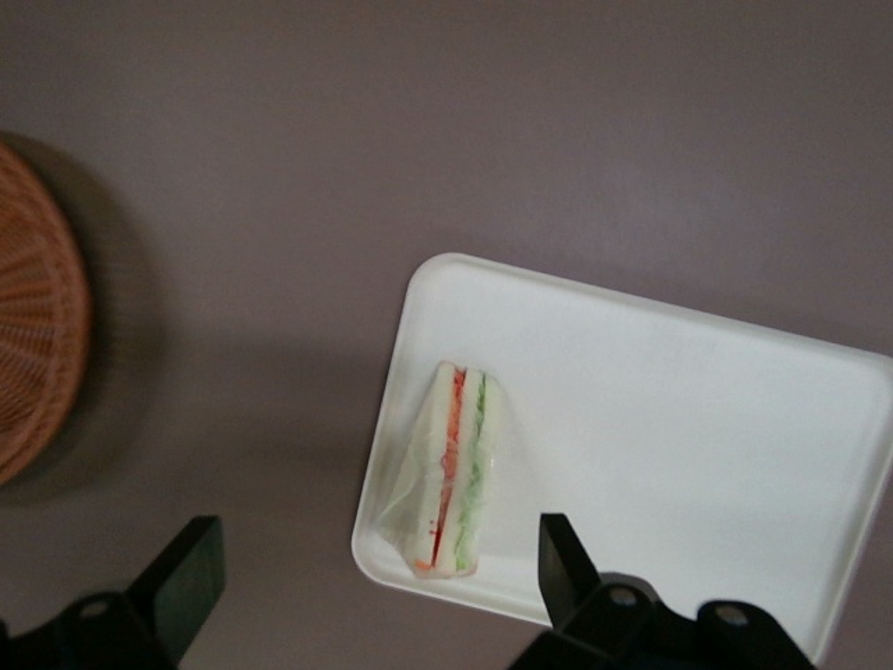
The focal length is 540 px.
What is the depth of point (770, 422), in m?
0.411
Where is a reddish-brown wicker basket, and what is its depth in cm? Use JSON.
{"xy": [35, 363], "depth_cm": 41.1}
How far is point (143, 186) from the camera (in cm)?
41.5
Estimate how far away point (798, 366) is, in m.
0.406
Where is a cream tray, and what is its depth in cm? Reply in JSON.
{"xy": [670, 420], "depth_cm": 41.5}
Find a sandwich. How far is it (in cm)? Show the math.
Location: (459, 468)
Edges: (420, 578), (456, 365)
Span in the image = sqrt((456 - 420)**2 + (578 - 365)**2) = 216 px
Actual span ~ 16.8 cm
Distance from the camera = focal length * actual span / span in the image = 540 * 16.8 / 216 = 42.0 cm
